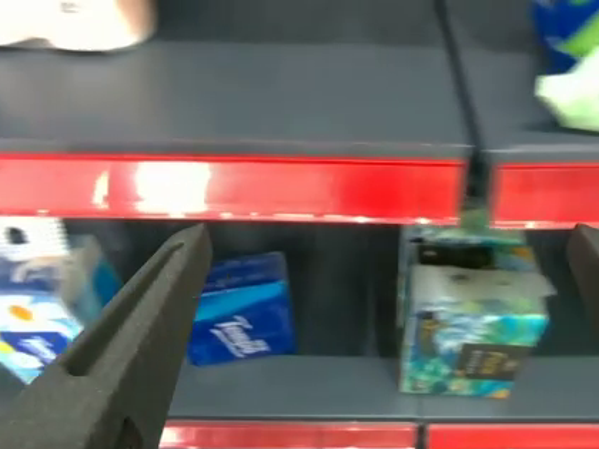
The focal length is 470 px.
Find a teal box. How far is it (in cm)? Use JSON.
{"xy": [474, 321], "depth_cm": 48.2}
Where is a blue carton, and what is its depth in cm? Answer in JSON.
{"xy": [238, 307], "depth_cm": 57.1}
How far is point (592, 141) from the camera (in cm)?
29.0
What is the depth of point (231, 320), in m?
0.587
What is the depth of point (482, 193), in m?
0.294
